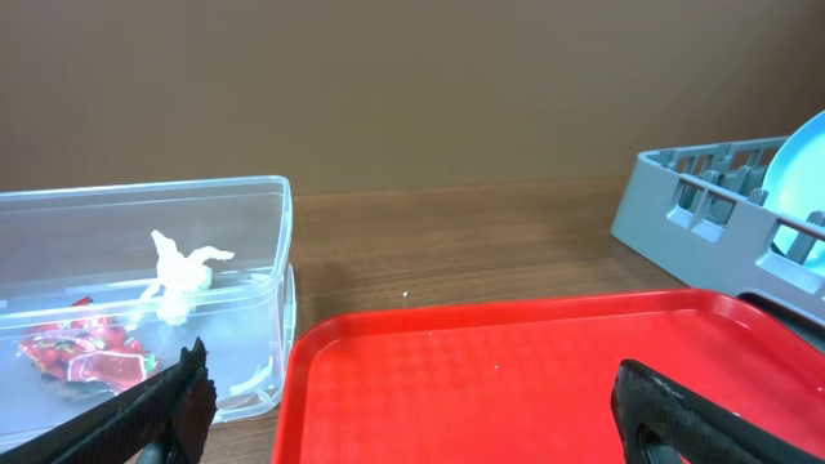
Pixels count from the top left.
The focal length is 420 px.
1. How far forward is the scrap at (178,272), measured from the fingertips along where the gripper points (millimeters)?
254 mm
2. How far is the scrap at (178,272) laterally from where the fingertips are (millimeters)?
Left by 214 mm
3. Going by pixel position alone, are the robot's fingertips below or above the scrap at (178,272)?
Below
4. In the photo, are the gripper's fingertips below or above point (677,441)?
Above
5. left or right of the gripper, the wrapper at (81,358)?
Left
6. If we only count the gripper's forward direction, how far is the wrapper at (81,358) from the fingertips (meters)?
0.114 m
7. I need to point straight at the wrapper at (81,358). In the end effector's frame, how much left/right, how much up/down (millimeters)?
Left by 194 mm / down by 100 mm
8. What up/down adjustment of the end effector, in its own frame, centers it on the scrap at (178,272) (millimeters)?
Down by 127 mm
